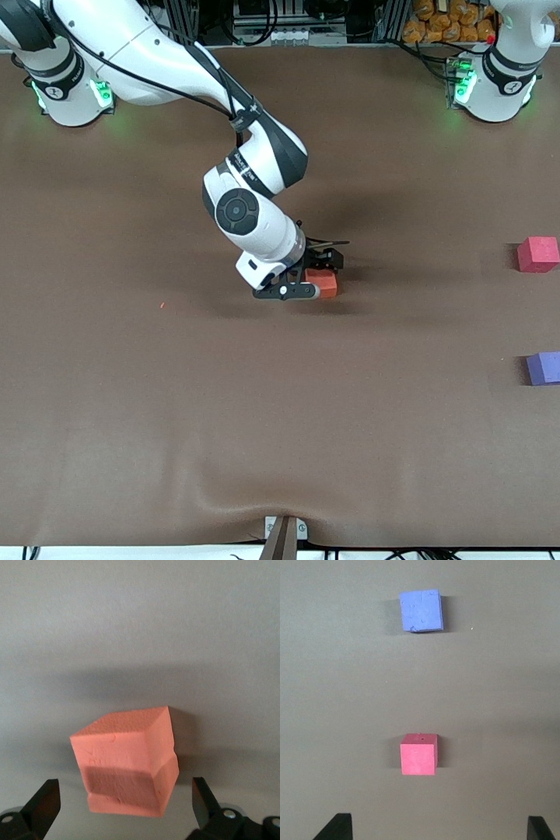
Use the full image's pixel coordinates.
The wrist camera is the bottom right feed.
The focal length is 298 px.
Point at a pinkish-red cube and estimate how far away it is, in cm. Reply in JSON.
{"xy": [419, 753], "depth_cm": 52.6}
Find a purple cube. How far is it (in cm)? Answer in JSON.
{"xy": [422, 610], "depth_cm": 46.4}
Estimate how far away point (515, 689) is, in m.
0.553
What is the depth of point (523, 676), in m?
0.547
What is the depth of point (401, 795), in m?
0.611
